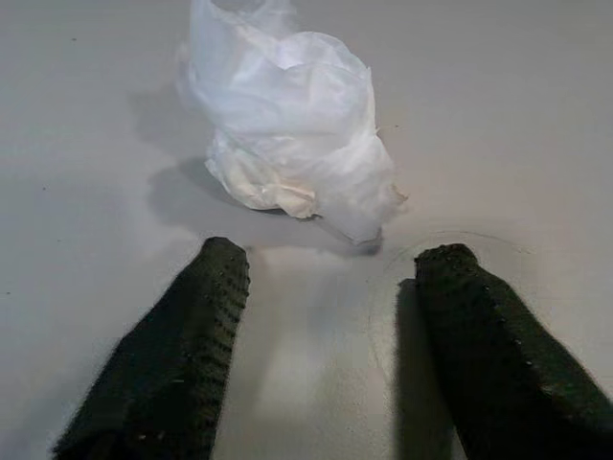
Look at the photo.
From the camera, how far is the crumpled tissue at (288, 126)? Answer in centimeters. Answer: It's 9.2 cm away.
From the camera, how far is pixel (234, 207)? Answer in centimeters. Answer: It's 11.8 cm away.
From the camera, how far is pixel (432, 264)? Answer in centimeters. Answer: It's 9.5 cm away.
